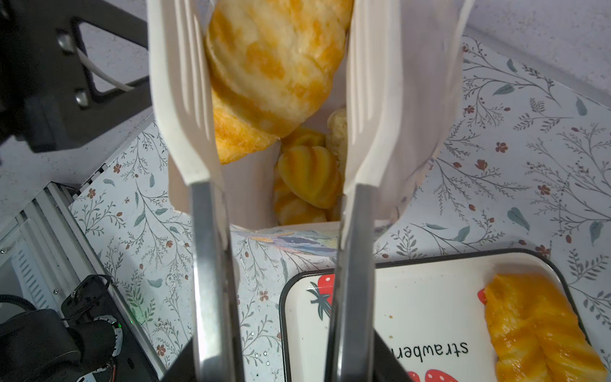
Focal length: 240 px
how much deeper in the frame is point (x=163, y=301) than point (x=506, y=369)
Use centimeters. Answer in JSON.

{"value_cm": 7.6}

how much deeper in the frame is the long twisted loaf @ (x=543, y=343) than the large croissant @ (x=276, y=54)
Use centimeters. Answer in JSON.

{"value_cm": 19.8}

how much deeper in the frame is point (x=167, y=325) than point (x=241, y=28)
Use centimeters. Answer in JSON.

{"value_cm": 26.9}

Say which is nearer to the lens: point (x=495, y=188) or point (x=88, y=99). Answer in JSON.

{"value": "point (x=88, y=99)"}

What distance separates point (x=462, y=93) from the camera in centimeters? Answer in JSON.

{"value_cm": 41.4}

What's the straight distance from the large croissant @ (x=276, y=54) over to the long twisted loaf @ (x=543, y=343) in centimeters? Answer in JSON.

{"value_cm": 39.6}

